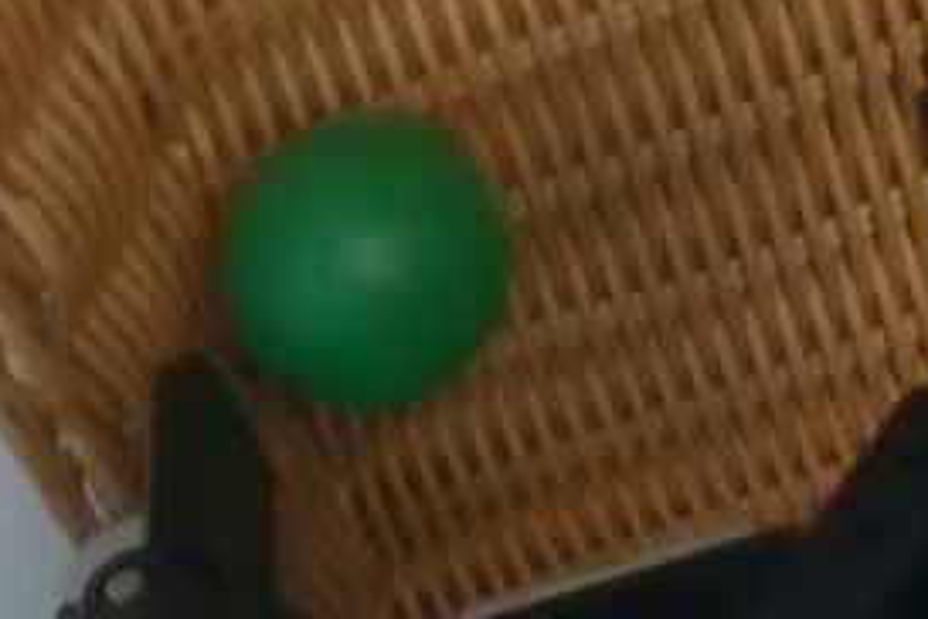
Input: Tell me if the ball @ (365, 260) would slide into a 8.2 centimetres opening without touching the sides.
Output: yes
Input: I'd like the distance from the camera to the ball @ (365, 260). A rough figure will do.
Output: 31 centimetres
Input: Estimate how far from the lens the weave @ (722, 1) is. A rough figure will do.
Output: 32 centimetres
